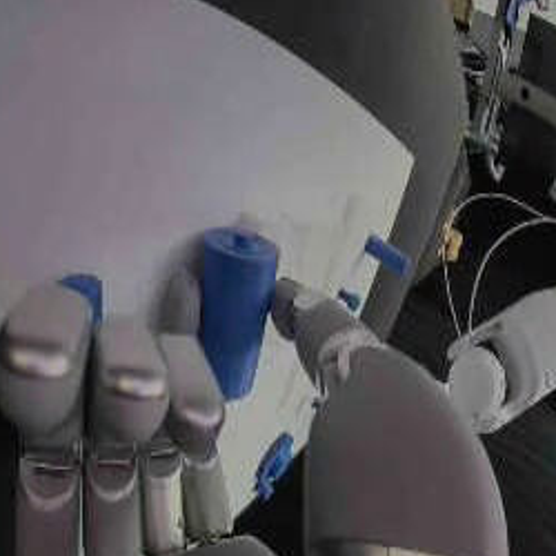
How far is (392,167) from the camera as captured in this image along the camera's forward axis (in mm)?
283

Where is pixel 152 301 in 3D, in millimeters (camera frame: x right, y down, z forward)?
(-52, 6, 119)

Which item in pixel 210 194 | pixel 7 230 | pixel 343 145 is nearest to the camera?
pixel 7 230

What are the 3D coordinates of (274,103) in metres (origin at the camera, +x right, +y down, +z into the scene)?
(0.000, -0.065, 0.134)

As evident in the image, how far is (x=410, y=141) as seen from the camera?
1.028 feet

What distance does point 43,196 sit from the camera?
7.2 cm

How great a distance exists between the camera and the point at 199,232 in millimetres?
126

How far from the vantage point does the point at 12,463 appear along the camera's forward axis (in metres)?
0.082

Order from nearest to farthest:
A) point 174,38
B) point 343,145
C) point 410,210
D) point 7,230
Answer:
point 7,230, point 174,38, point 343,145, point 410,210

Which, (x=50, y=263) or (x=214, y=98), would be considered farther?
(x=214, y=98)

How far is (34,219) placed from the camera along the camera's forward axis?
7.1 cm

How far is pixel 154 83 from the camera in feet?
0.291

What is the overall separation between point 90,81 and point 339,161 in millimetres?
155

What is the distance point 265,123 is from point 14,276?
4.38 inches

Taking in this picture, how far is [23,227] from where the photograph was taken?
69 millimetres

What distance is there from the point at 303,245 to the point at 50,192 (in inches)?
5.95

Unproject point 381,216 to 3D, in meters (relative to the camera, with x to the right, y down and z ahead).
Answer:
(0.106, -0.053, 0.307)

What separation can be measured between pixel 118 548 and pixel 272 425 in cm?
24.1

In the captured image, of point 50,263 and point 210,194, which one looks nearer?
point 50,263

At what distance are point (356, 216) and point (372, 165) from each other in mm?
37

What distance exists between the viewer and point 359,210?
9.94 inches

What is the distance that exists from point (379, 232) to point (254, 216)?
20.9 centimetres

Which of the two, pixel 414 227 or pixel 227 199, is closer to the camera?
pixel 227 199
